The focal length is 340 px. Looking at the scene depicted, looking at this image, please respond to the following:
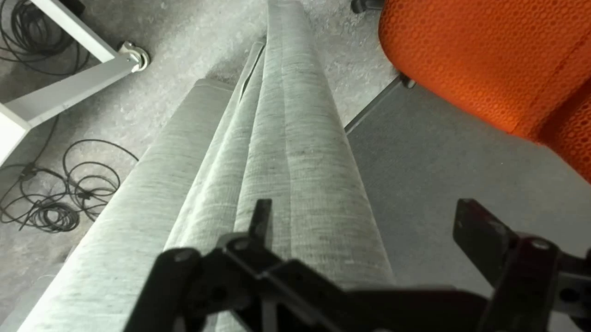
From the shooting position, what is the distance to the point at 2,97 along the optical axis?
147.3 centimetres

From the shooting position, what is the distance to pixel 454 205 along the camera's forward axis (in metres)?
1.658

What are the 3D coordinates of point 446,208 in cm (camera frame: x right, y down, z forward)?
(73.5, 20.5, 166.6)

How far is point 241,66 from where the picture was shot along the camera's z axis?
1.426 m

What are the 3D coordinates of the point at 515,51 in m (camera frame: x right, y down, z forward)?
(0.506, -0.267, 0.785)

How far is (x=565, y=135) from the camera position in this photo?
0.747m

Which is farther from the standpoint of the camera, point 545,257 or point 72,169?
point 72,169

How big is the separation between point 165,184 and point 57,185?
56.31 inches

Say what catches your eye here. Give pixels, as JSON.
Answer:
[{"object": "curtain", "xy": [267, 175]}]

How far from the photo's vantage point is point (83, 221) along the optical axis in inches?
69.16

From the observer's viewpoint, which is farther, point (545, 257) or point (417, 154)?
point (417, 154)

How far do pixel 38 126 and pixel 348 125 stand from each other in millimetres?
1404

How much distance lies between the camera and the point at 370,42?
136.9 centimetres

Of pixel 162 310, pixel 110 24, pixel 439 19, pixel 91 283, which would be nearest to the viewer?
pixel 162 310

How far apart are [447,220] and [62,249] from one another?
2.042m

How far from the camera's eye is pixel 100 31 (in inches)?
53.55

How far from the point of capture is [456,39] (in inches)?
30.58

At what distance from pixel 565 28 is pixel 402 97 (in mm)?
725
